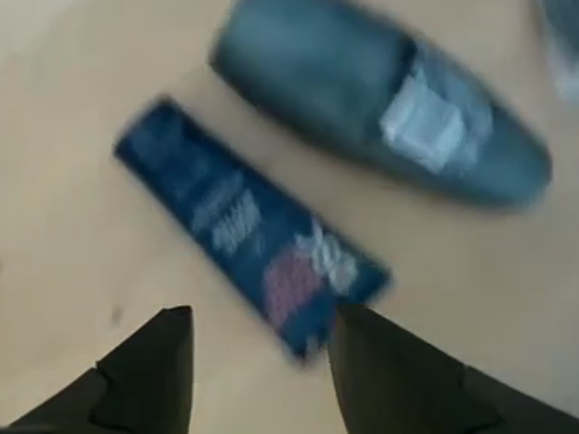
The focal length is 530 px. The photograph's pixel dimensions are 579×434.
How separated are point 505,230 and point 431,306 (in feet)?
0.118

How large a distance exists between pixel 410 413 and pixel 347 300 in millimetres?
113

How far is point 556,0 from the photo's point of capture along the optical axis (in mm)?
187

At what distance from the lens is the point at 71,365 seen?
0.193 meters

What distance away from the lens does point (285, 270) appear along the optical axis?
0.591ft

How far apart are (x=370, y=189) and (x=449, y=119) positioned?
0.040 metres

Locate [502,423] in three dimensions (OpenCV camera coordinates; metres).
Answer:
(0.023, 0.023, 0.063)

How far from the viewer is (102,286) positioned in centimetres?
19.2

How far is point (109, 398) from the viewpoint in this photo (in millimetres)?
63

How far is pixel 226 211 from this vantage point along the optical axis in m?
0.172

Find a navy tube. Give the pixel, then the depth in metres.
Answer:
(244, 227), 0.174 metres

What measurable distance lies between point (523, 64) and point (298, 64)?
0.087m

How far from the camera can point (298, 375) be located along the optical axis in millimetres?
195

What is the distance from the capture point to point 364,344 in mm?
88

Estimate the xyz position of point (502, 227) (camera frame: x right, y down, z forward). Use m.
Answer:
(0.072, 0.004, 0.195)

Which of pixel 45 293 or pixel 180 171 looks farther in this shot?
pixel 45 293

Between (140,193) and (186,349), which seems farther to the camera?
(140,193)

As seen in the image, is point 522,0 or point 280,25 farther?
point 522,0
